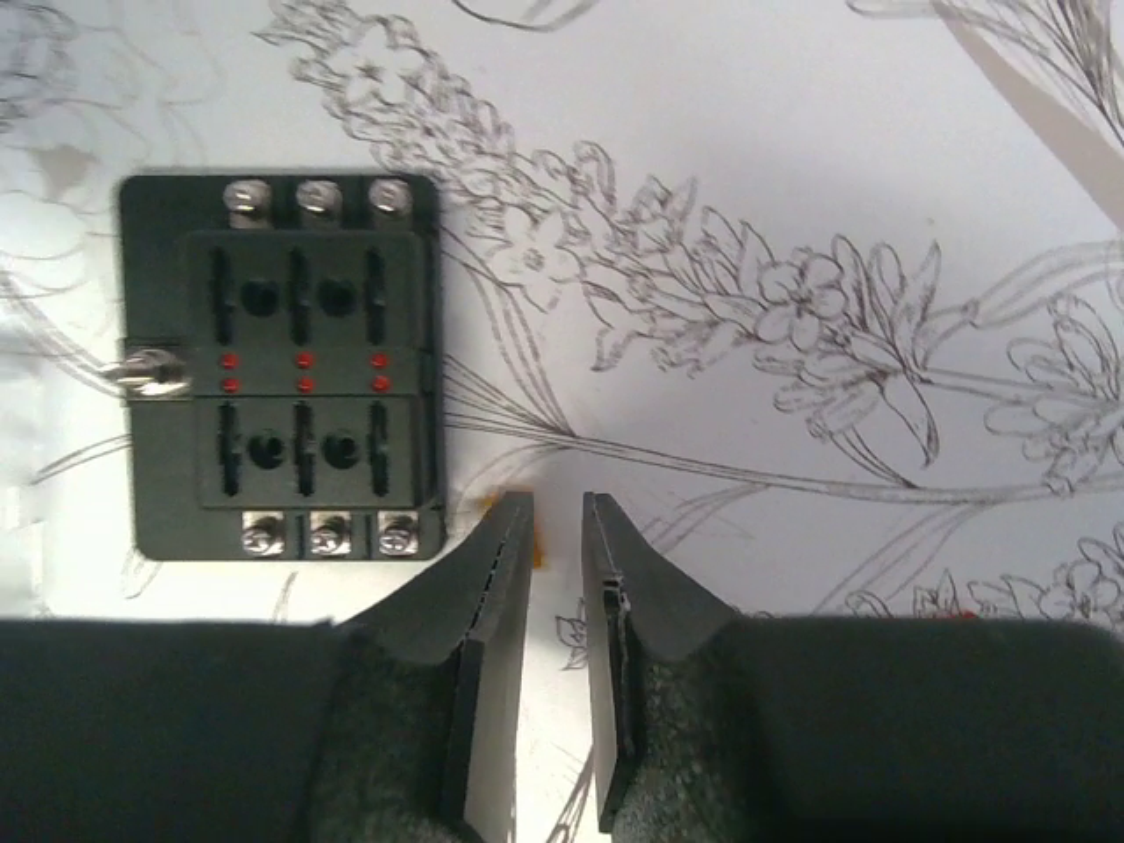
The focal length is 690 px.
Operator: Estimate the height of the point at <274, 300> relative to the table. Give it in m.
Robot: 0.019 m
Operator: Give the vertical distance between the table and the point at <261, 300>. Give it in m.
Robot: 0.019 m
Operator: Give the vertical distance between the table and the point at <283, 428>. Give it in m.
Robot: 0.020 m
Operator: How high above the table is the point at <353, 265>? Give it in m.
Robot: 0.020 m
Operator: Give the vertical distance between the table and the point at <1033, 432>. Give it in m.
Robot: 0.000 m
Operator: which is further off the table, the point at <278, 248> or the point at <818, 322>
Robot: The point at <278, 248>
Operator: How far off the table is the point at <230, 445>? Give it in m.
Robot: 0.020 m
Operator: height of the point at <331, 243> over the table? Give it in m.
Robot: 0.020 m
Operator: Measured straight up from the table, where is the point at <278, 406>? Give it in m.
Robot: 0.021 m
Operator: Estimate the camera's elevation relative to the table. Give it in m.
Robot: 0.158 m
